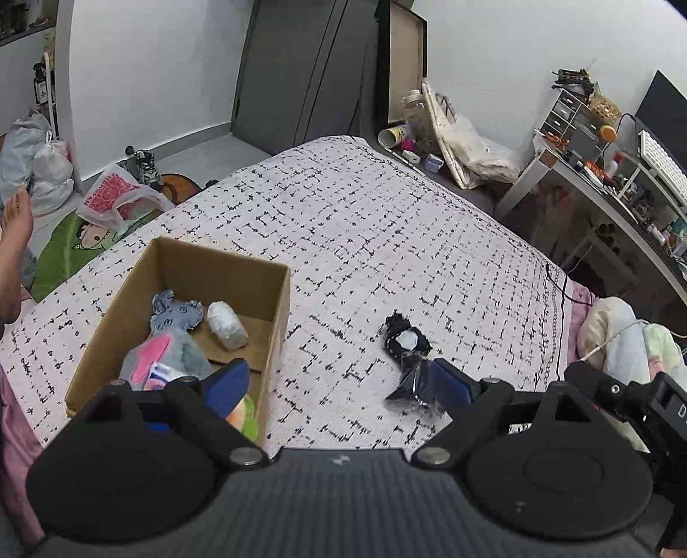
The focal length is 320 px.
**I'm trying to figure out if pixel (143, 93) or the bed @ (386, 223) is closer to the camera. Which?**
bed @ (386, 223)

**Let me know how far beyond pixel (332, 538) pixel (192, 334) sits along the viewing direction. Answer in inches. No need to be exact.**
11

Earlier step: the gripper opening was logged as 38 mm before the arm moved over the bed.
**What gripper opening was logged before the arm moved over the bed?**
The logged gripper opening was 38 mm.

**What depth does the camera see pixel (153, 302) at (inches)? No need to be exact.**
12

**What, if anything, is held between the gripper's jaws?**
The gripper isn't holding anything between its jaws.

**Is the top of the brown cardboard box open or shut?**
The top of the cardboard box is open.

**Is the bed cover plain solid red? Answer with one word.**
No

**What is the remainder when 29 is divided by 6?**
The remainder is 5

